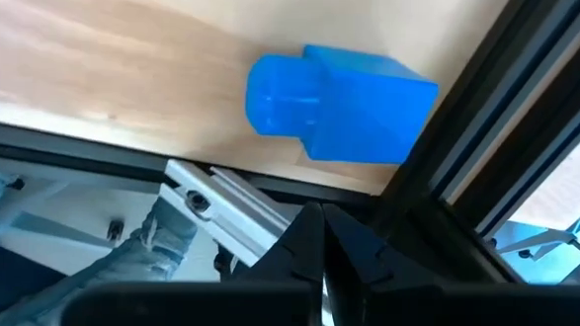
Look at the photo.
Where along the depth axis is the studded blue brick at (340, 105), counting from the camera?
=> It's 0.106m away.
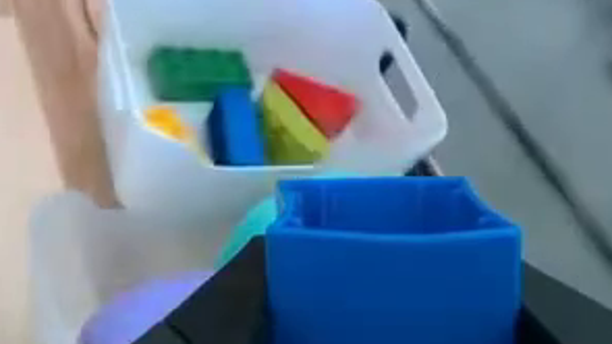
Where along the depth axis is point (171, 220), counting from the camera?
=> It's 0.387m away.
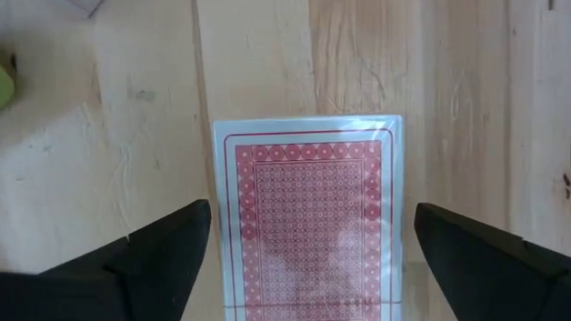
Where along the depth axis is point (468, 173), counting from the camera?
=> It's 0.122m away.
